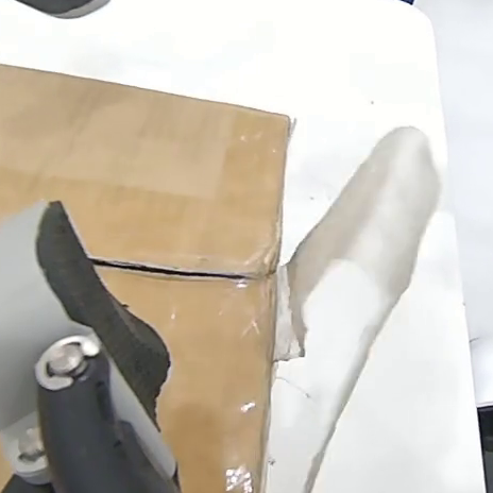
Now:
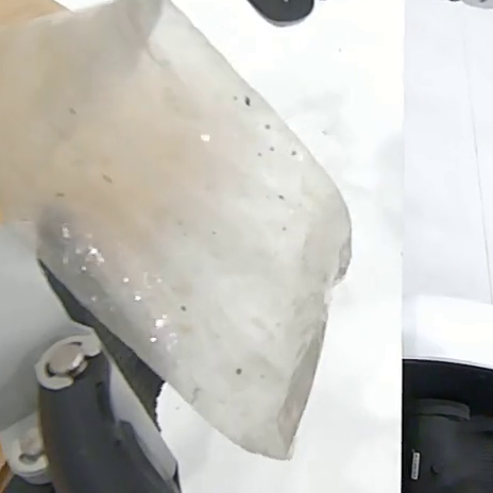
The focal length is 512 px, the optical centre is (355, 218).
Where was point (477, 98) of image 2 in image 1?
out of view
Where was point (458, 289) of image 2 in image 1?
out of view
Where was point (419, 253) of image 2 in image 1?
out of view
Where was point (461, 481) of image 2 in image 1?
out of view
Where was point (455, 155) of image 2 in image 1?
out of view
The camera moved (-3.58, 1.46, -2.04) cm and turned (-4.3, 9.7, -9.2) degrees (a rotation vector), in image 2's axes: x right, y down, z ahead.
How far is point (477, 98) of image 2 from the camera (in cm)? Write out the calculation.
In image 1: out of view, so can't triangulate
Estimated depth ~ 192.0 cm
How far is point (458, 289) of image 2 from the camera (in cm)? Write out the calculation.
In image 1: out of view, so can't triangulate
Estimated depth ~ 142.4 cm
